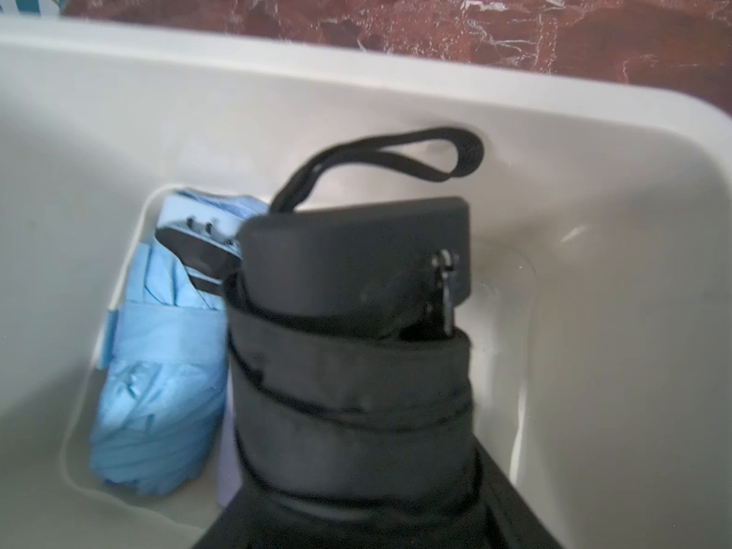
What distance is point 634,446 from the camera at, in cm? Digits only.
9.2
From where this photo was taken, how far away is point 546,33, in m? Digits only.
0.250
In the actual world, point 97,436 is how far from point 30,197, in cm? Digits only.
12.3
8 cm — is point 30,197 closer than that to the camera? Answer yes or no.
No.
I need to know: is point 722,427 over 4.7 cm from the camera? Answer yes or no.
Yes.
